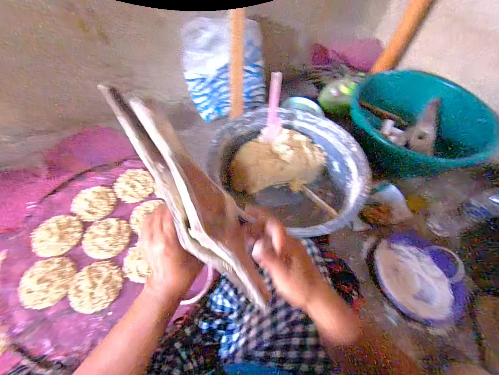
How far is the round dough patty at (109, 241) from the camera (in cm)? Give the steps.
Edge pixels: (82, 239), (130, 238)
Real size ~ 9.0 cm
Size in the image = sqrt((130 - 82)**2 + (239 - 238)**2) = 48 px
Focal length ~ 220 px
Distance from the camera = focal length * real size / size in the image = 220 * 9.0 / 48 = 41.2 cm
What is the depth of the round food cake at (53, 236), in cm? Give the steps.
Edge pixels: (32, 250), (81, 222)
Real size ~ 10.7 cm
Size in the image = sqrt((81 - 32)**2 + (250 - 222)**2) = 56 px
Distance from the camera = focal length * real size / size in the image = 220 * 10.7 / 56 = 42.0 cm
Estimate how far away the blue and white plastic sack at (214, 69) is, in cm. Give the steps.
Edge pixels: (222, 17), (222, 118)
Real size ~ 35.8 cm
Size in the image = 118 - 17 = 101 px
Distance from the camera = focal length * real size / size in the image = 220 * 35.8 / 101 = 78.0 cm
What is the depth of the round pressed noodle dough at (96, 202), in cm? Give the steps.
Edge pixels: (71, 203), (116, 203)
Real size ~ 9.1 cm
Size in the image = 116 - 71 = 45 px
Distance from the camera = focal length * real size / size in the image = 220 * 9.1 / 45 = 44.5 cm
